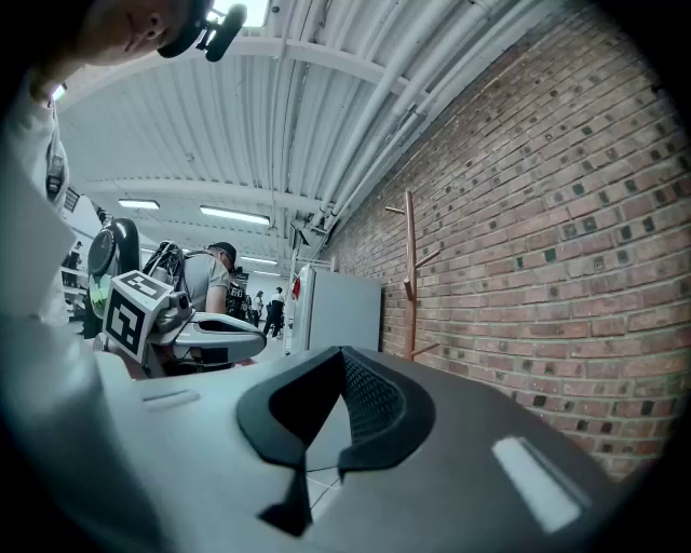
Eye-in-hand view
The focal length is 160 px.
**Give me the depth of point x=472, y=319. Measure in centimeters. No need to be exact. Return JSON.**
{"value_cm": 56}

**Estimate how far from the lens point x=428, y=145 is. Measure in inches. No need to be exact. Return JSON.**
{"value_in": 35}

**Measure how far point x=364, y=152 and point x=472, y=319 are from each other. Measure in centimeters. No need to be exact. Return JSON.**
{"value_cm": 144}

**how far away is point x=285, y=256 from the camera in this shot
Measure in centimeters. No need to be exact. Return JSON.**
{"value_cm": 397}

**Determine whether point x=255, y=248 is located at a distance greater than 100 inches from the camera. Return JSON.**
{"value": true}

